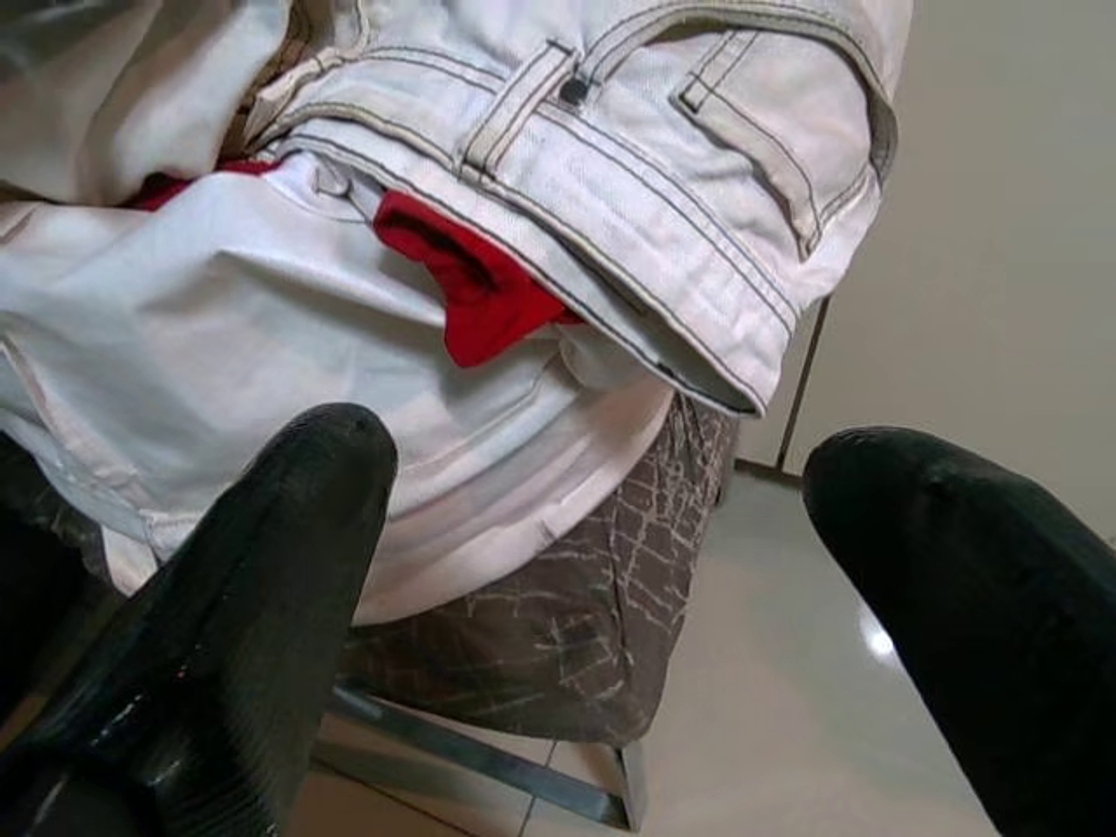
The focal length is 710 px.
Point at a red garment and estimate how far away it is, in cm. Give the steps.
Pixel: (471, 286)
Opposite edges: (375, 217), (518, 340)
Apparent span = √((518 − 375)² + (340 − 217)²) = 189 px
True span ≈ 5.4 cm
Distance = focal length × true span / apparent span = 710 × 5.4 / 189 = 20.3 cm
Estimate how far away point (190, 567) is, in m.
0.064
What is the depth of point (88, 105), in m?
0.222
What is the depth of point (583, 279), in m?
0.212
